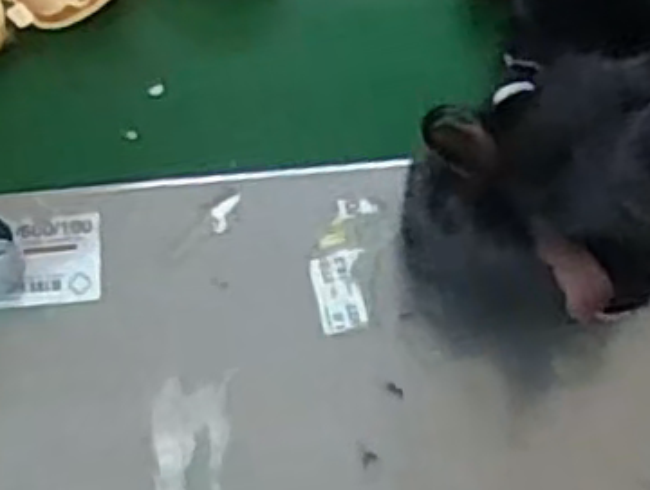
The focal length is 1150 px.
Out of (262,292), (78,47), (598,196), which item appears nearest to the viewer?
(598,196)

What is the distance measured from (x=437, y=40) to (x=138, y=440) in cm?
18.3

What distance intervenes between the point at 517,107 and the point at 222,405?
0.13 metres

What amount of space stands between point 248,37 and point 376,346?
0.14 metres

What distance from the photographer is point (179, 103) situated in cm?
42.5

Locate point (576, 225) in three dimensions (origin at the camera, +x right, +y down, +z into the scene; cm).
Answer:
(7.0, -0.6, 32.5)

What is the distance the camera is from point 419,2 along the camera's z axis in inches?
17.12

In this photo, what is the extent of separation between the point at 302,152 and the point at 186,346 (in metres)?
0.09

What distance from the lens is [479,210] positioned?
12.86 inches

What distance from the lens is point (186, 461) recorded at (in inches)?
13.55

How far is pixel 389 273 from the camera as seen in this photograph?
37.1 centimetres

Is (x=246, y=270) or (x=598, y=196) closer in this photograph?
(x=598, y=196)

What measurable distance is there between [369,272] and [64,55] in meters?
0.15

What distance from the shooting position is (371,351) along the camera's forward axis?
14.18 inches

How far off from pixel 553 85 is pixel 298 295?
0.10 metres

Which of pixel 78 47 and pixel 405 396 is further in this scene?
pixel 78 47

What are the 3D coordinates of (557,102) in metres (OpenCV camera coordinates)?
(0.071, -0.044, 0.355)

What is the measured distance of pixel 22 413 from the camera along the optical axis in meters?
0.35

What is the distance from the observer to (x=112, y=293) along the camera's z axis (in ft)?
1.20

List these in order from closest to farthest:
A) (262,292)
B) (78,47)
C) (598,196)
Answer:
(598,196)
(262,292)
(78,47)

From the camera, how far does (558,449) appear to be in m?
0.35

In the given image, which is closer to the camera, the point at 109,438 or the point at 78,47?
the point at 109,438

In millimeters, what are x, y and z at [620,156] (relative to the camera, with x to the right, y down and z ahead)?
(86, -26, 339)
